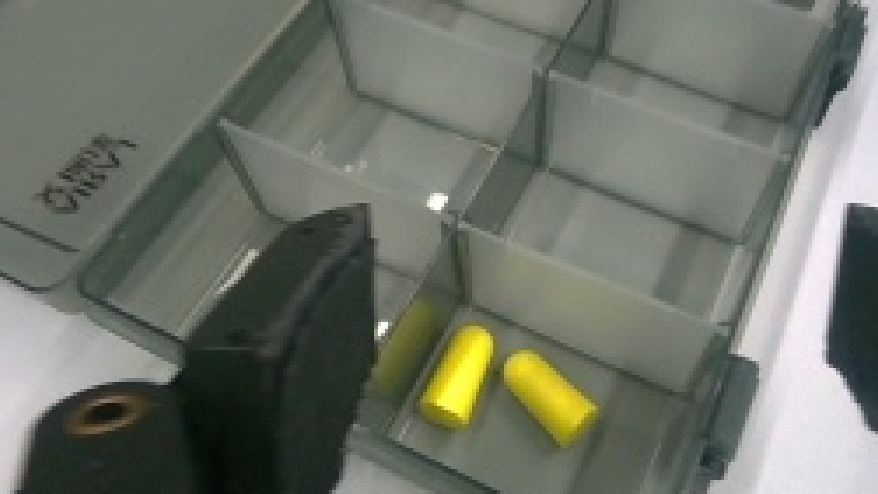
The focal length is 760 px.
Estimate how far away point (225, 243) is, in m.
0.209
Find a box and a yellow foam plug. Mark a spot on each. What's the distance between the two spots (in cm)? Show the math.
Box: pixel (491, 26), depth ~ 25.6 cm
Yellow foam plug: pixel (550, 397), depth ~ 17.9 cm
Gap across the image ~ 10.8 cm
Depth gap = 25.6 - 17.9 = 7.7 cm
Total distance = sqrt(gap across the image**2 + depth gap**2) = sqrt(10.8**2 + 7.7**2) = 13.3 cm
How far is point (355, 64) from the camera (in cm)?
22.5
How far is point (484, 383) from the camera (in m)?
0.192
